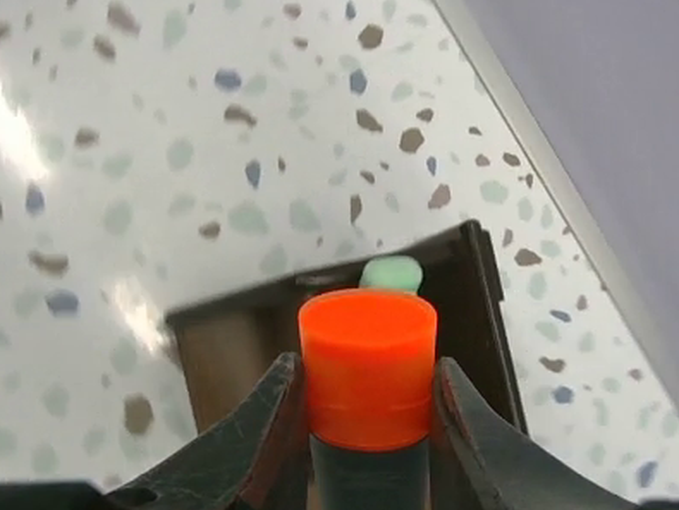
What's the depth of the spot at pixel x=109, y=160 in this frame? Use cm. 38.0
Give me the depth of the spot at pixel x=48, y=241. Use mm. 364
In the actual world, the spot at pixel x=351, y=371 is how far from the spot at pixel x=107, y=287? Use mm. 275
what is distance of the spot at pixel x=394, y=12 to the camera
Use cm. 44.9
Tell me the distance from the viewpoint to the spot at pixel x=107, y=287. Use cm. 36.9
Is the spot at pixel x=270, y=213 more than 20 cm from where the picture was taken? yes
